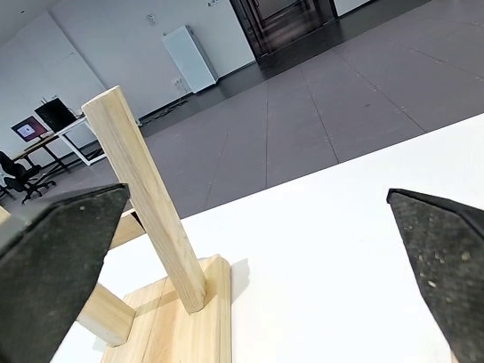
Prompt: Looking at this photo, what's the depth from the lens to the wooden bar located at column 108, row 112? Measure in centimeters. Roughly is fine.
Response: 20

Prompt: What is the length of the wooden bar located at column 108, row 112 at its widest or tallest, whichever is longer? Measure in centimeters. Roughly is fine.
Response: 21

